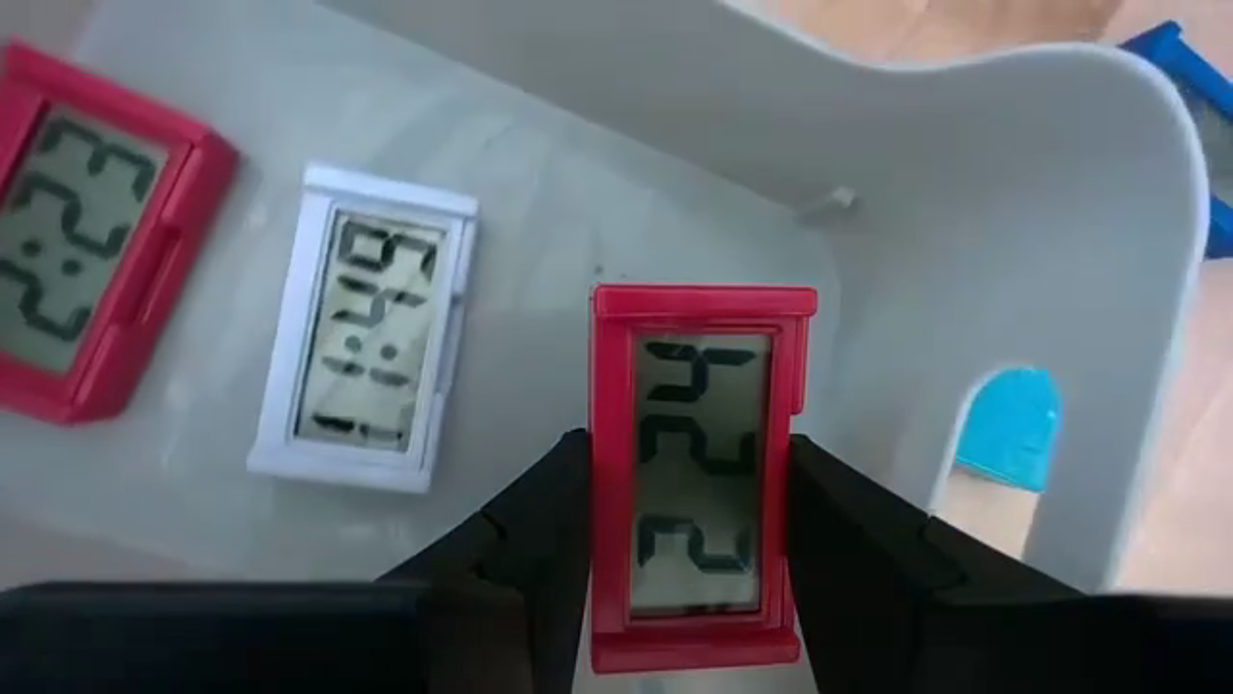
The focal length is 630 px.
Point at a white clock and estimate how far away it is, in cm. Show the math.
Location: (370, 319)
Opposite edges: (337, 483), (397, 181)
Apparent span = √((397 - 337)² + (483 - 181)²) = 308 px
Physical span ≈ 6.8 cm
Depth = focal length × physical span / apparent span = 630 × 6.8 / 308 = 13.9 cm
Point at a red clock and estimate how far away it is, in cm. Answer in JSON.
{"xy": [696, 346], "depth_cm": 9.6}
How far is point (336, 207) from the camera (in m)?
0.14
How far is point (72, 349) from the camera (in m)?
0.12
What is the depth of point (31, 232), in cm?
11.9
